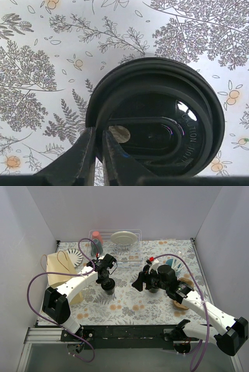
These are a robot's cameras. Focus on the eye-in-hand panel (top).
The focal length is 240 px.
Prompt: How far must the arm move sideways so the gripper is aligned with the lidded cup located at <167, 117>?
Response: 4.2 cm right, more or less.

Prompt: What distance is the lidded cup located at <167, 117> from the camera at?
Response: I'd say 14.6 cm.

